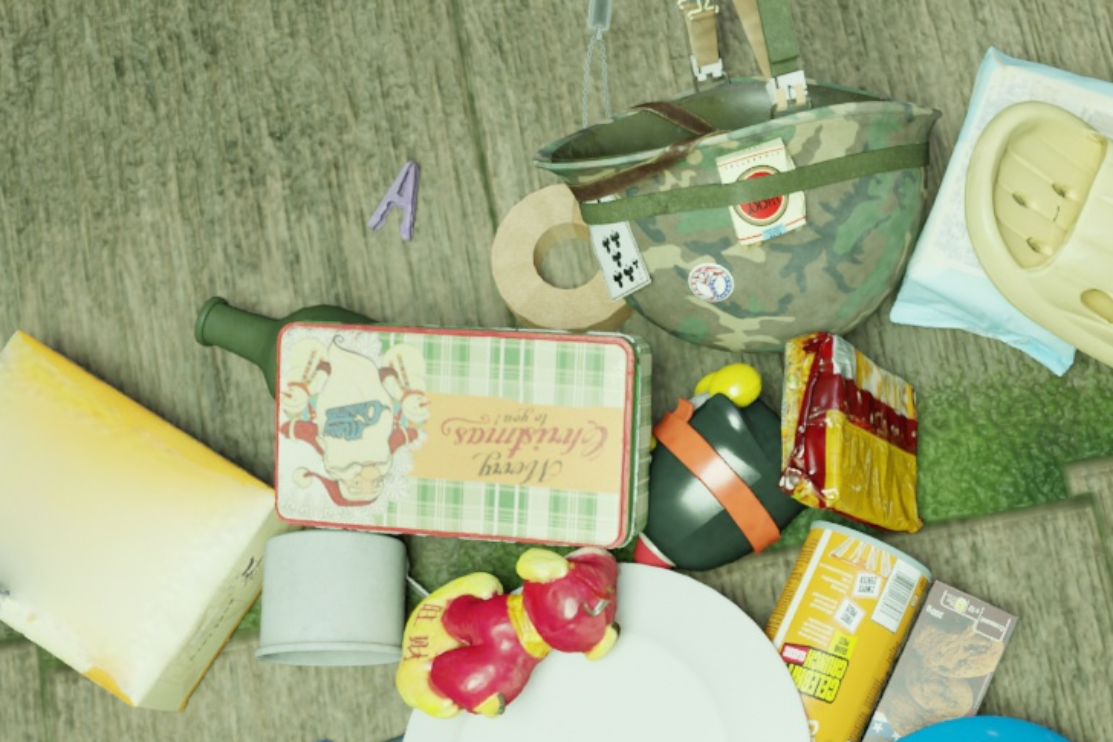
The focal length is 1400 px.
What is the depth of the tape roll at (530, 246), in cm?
86.5
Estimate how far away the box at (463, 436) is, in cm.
76.0
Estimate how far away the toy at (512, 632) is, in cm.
75.5
